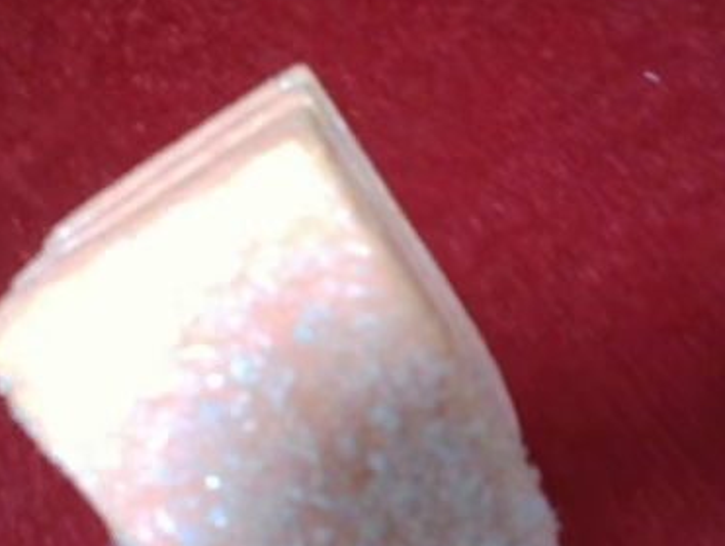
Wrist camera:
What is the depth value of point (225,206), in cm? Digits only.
8.2
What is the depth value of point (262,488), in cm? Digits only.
8.3
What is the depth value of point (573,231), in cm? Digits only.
17.6
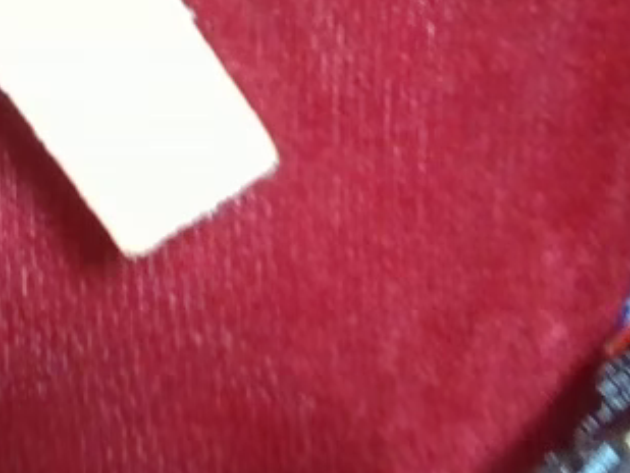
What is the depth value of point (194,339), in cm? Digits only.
21.9
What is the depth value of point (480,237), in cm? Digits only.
22.3
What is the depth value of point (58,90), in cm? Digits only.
16.7
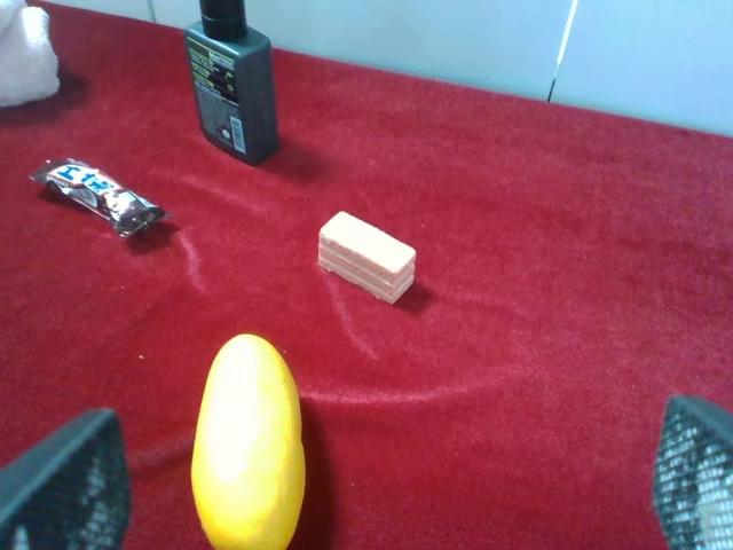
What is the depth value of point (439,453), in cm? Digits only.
40.7
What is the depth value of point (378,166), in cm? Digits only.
57.9
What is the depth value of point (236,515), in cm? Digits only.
33.0
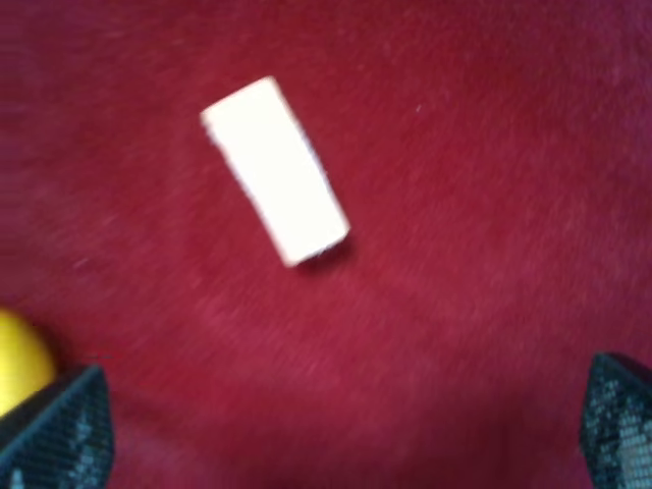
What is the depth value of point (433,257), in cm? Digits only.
28.2
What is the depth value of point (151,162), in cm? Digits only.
25.1
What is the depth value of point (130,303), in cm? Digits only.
26.3
